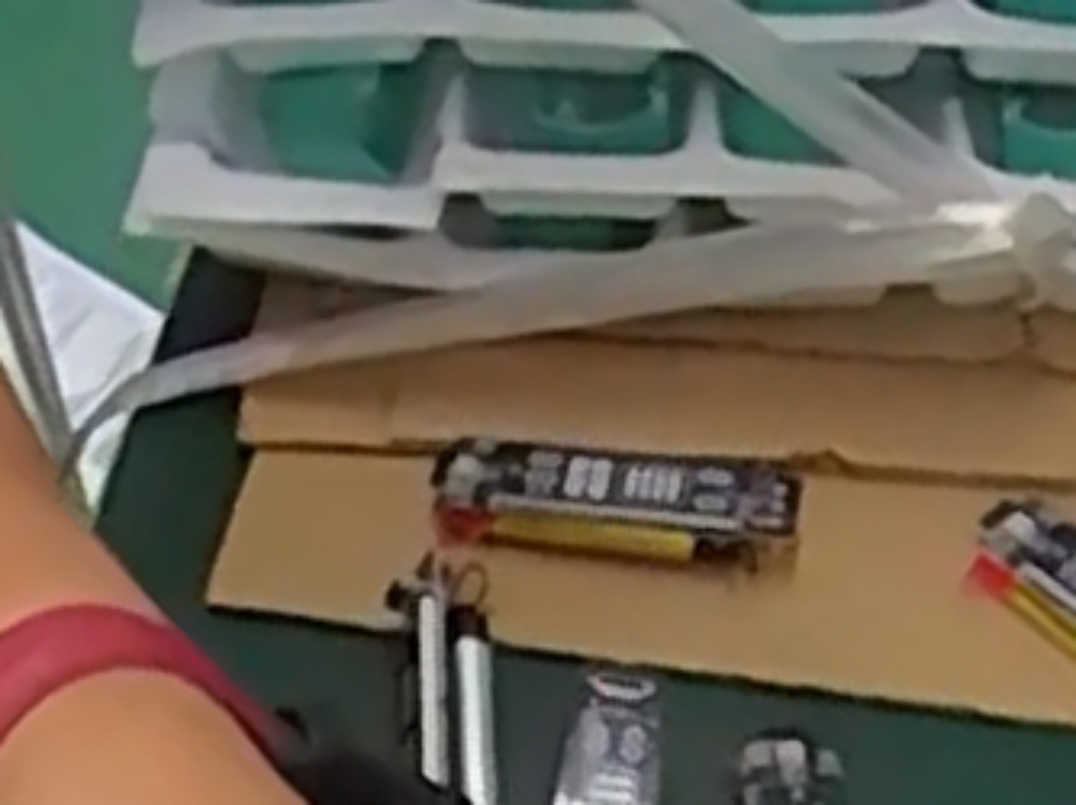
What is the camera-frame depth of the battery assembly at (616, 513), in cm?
43.5
